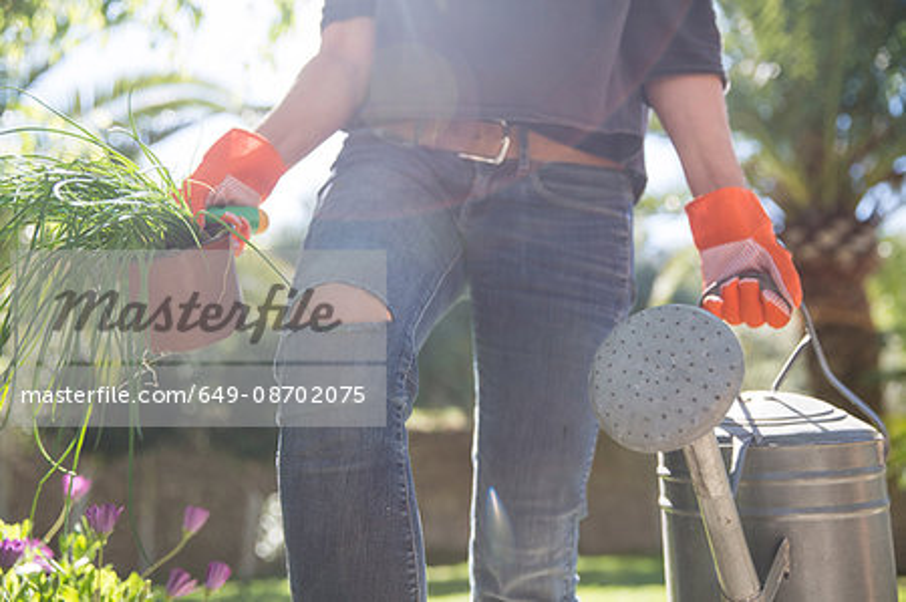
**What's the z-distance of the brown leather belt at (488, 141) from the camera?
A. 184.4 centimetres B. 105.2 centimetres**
A

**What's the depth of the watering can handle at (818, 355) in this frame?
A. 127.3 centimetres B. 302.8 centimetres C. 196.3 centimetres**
C

